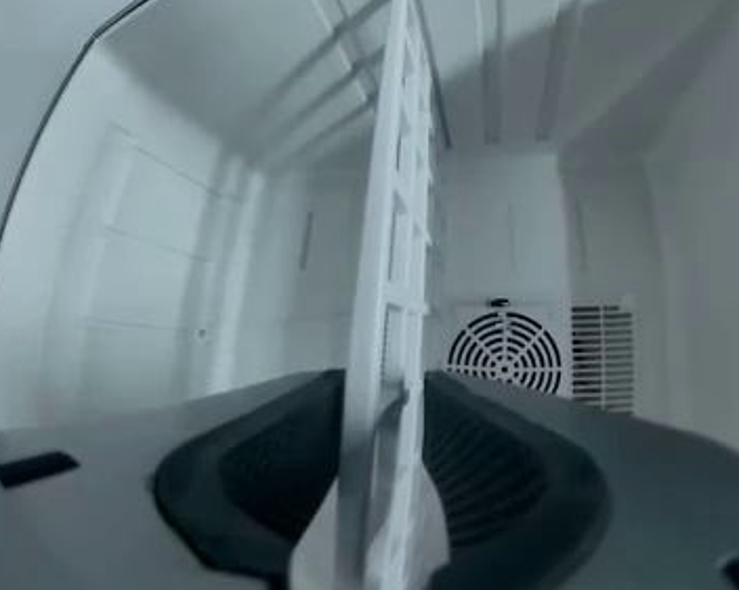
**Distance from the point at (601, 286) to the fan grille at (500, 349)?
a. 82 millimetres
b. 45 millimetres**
a. 82 millimetres

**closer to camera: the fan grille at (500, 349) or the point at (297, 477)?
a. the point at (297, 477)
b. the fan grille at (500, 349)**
a. the point at (297, 477)

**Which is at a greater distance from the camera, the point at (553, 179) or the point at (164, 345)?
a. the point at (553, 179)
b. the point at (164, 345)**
b. the point at (164, 345)

